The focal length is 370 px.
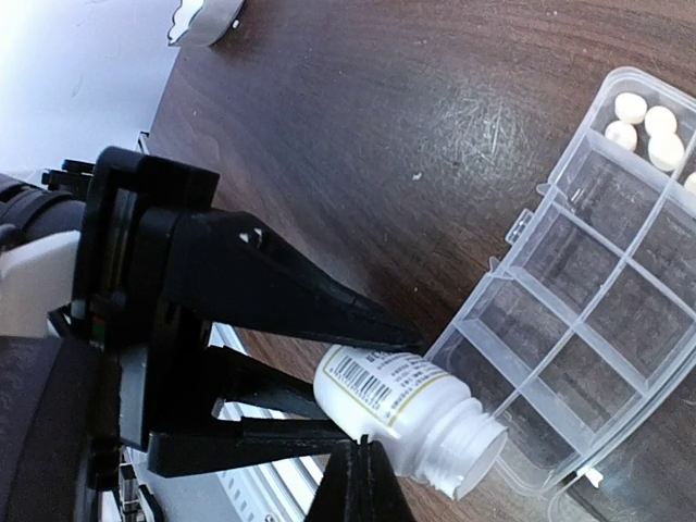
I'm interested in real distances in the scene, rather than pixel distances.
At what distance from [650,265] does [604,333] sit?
0.026 m

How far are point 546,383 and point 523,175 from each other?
0.073 meters

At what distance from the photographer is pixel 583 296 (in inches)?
4.07

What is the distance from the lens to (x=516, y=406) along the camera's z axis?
115mm

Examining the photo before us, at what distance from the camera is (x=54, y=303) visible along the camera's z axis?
6.9 centimetres

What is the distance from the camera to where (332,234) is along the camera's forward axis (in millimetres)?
188

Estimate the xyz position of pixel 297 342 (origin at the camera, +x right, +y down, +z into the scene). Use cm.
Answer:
(-3.1, 4.7, 20.2)

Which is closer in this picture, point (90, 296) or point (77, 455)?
point (77, 455)

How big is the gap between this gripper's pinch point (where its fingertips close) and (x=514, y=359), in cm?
6.3

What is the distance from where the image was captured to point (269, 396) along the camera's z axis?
0.135 m

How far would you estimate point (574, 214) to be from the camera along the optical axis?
0.351 feet

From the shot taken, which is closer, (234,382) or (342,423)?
(342,423)

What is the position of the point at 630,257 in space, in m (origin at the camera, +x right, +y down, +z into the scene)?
(0.087, 0.000, 0.093)

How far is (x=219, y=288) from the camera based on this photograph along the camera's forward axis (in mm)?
84

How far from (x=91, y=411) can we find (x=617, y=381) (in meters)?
0.132

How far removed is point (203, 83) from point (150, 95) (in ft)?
0.822

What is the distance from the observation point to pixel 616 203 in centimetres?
9.7

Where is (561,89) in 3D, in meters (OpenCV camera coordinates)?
(0.076, -0.062, 0.111)

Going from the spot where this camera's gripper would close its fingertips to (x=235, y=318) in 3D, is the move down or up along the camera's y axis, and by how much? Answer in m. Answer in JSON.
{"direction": "up", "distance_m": 0.040}

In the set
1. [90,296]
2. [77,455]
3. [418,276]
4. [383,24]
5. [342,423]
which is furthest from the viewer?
[383,24]

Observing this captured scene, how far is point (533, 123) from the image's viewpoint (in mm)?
119

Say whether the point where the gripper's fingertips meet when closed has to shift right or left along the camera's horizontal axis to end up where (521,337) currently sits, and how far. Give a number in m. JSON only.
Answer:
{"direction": "right", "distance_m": 0.057}

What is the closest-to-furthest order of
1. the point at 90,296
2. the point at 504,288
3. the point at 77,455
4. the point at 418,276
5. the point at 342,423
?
1. the point at 77,455
2. the point at 90,296
3. the point at 342,423
4. the point at 504,288
5. the point at 418,276

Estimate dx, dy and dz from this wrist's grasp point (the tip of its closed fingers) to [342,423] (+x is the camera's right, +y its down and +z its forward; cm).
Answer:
(-0.5, -0.5, 1.0)

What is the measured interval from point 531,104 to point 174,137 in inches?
16.05

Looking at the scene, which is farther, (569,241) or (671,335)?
(569,241)
